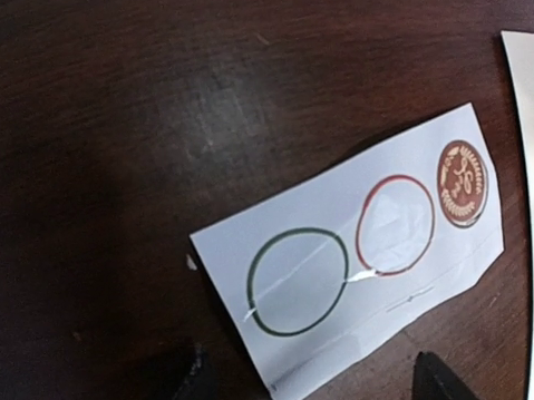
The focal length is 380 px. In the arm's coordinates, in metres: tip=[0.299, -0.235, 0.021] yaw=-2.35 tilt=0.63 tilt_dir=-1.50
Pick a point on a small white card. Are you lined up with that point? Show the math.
Small white card: at (320, 271)
Spot straight below the gripper: (297, 356)
Offset right in the image ≈ 0.006 m
Offset up in the image ≈ 0.027 m
Image right, in the arm's axes = (cos(yaw), sin(yaw)) = (cos(-2.35), sin(-2.35)) = (-0.703, -0.711)
Image up, in the arm's axes = (-sin(yaw), cos(yaw)) = (0.711, -0.703)
Move = offset right · image right + offset up · image up = 0.006 · (-0.703, -0.711) + 0.027 · (0.711, -0.703) = (0.015, -0.023) m
Target = tip + move = (0.299, -0.235) + (0.015, -0.023) = (0.314, -0.258) m
Length of the move = √(0.015² + (-0.023)²) = 0.027 m
Lined up (within 0.02 m)? 0.027 ≥ 0.02, so no
